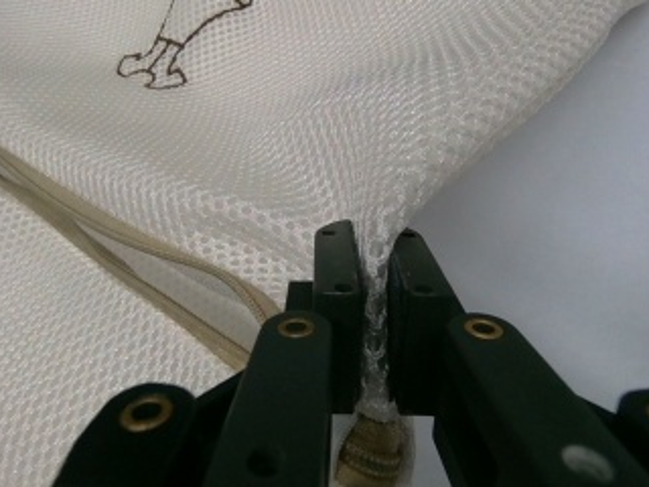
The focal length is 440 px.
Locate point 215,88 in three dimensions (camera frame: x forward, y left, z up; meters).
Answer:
(0.205, 0.050, 0.072)

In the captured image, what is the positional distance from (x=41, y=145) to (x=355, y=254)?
0.17m

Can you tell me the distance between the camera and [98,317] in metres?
0.14

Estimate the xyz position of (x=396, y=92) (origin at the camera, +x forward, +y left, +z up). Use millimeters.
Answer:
(145, -24, 50)

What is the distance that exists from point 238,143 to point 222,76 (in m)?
0.05

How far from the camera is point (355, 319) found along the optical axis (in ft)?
0.26

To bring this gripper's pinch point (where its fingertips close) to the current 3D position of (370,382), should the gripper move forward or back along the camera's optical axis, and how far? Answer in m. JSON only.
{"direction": "back", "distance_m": 0.025}

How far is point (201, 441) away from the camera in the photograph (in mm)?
60

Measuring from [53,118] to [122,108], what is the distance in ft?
0.11

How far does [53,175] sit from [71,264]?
45mm

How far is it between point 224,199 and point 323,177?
0.03 meters

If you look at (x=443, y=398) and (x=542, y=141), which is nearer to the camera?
(x=443, y=398)

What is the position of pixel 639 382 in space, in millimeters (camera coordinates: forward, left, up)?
(124, -90, -39)

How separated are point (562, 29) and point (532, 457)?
150 mm

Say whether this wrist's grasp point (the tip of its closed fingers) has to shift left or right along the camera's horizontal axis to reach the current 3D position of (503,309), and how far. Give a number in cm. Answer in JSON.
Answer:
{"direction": "right", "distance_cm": 4.8}

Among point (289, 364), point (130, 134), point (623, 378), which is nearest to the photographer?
point (289, 364)

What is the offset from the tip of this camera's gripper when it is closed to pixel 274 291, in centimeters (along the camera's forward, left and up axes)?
(0.4, 2.2, -0.6)

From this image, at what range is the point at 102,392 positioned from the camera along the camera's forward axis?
11.9 cm

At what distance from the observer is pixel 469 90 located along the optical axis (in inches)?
5.17

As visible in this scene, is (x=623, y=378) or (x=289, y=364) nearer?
(x=289, y=364)

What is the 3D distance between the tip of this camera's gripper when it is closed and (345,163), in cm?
4.0

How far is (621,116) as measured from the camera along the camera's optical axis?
16.6 centimetres

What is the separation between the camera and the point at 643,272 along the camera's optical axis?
0.14 metres

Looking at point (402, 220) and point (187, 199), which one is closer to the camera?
point (402, 220)

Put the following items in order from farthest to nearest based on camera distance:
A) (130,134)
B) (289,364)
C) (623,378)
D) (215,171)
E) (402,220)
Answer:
(130,134) > (215,171) > (623,378) > (402,220) > (289,364)

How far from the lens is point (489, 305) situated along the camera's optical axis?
0.14m

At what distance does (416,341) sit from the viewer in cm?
7.7
